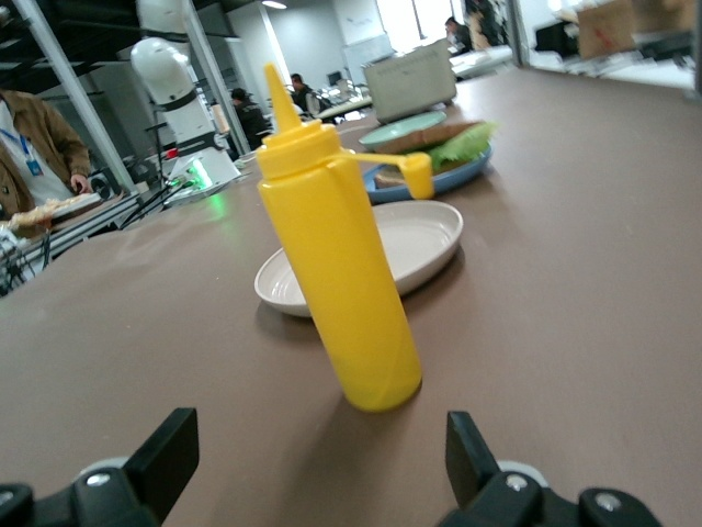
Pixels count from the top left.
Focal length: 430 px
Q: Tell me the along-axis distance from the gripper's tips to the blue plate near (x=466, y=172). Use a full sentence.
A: To be level with the blue plate near (x=466, y=172), the gripper must still advance 36.6 cm.
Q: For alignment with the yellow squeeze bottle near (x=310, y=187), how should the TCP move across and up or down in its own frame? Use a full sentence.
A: The alignment correction needed for the yellow squeeze bottle near (x=310, y=187) in the tool frame is 0.7 cm to the left and 9.0 cm up.
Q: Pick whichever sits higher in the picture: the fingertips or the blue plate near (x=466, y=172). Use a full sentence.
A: In the picture, the blue plate near (x=466, y=172) appears higher than the fingertips.
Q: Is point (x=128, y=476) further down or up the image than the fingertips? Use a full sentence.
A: Point (x=128, y=476) is further down in the image.
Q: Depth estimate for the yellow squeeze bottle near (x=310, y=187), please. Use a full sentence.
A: Relative to the camera, the yellow squeeze bottle near (x=310, y=187) sits at a depth of 17.7 cm.
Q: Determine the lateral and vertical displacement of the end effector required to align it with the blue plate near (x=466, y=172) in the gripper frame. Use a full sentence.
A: The gripper should go 15.1 cm to the right and 13.0 cm up.
